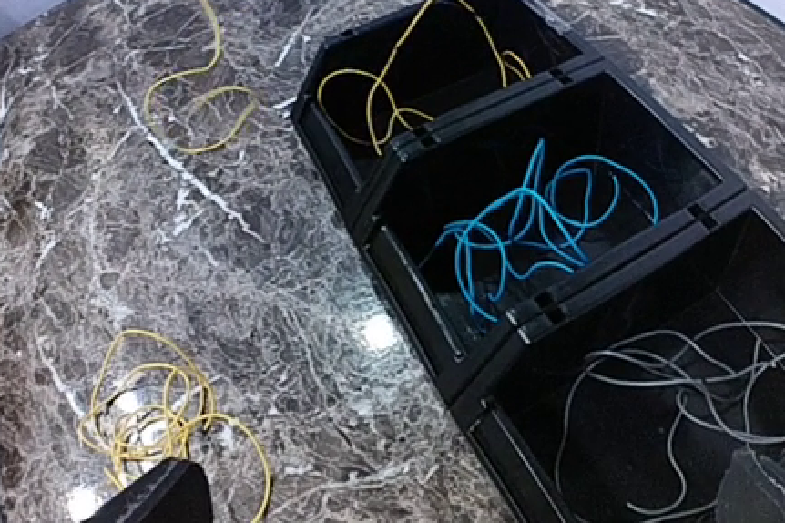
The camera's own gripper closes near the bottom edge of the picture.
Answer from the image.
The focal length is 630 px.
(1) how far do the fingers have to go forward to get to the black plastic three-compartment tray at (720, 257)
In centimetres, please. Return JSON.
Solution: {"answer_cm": 19.6}
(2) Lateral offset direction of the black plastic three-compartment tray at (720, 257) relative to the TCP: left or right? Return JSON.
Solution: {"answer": "right"}
